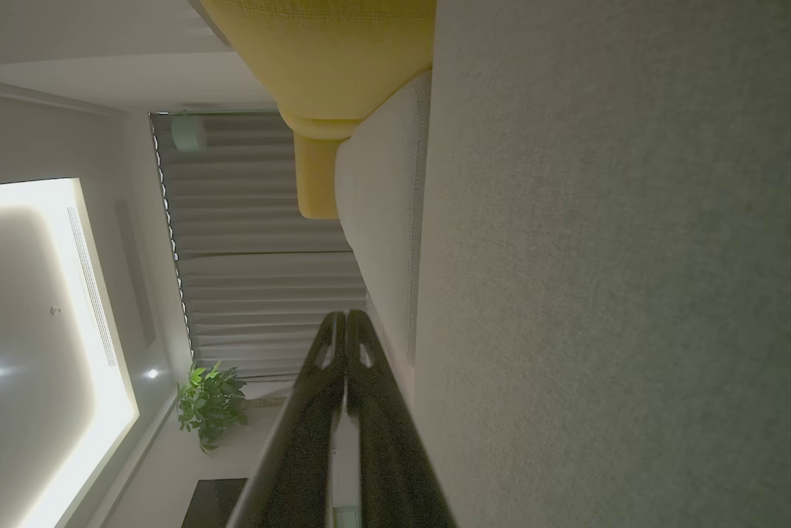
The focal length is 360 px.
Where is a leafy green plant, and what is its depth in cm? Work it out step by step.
Location: (211, 402)
Endpoints: (209, 368), (214, 448)
Apparent span = √((214 − 209)² + (448 − 368)²) = 80 px
Real span ≈ 78.8 cm
Distance from the camera = focal length × real span / apparent span = 360 × 78.8 / 80 = 354.6 cm
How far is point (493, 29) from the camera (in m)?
0.223
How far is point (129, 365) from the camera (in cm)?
345.5
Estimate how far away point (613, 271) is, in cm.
14.1
